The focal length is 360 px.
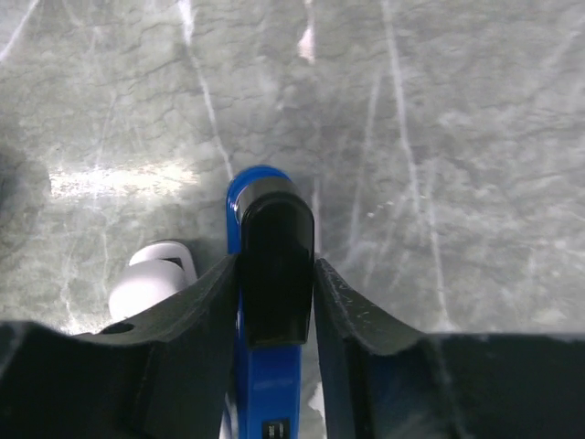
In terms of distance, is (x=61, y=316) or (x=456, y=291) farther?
(x=456, y=291)

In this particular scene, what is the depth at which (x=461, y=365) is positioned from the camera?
1.26 inches

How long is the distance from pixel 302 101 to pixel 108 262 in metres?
0.126

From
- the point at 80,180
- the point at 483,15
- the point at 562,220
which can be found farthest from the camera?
the point at 562,220

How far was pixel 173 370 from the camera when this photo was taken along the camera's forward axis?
6.7cm

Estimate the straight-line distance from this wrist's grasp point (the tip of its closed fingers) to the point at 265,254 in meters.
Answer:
0.018

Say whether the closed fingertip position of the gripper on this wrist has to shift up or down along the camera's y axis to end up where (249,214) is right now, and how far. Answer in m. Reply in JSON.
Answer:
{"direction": "up", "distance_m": 0.020}

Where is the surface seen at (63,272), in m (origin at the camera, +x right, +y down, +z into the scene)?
(-0.112, 0.025, 0.173)

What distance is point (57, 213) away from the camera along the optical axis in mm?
169

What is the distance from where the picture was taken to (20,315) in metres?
0.173

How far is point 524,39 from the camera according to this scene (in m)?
0.199

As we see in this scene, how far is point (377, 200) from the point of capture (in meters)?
0.197

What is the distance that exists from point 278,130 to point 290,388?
0.401ft

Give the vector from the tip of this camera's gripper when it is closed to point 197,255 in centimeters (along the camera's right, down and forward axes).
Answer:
(-4.2, 0.0, 3.5)

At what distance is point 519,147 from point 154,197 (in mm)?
207

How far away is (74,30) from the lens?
0.523 ft

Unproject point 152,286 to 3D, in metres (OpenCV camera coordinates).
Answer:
(-0.052, 0.024, 0.133)

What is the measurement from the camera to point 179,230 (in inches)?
7.11

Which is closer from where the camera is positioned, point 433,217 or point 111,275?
point 111,275

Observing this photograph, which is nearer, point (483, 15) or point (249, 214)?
point (249, 214)

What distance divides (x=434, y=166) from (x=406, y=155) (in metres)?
0.019

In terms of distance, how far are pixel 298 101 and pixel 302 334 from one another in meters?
0.113

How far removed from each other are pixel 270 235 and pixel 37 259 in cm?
12.2

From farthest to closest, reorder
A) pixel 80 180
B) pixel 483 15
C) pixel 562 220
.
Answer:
pixel 562 220
pixel 483 15
pixel 80 180

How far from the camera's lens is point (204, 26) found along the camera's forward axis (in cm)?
16.9

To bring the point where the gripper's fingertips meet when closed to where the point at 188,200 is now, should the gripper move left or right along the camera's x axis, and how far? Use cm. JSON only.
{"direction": "left", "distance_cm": 4.6}

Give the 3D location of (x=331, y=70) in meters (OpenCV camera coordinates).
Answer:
(0.020, -0.077, 0.182)
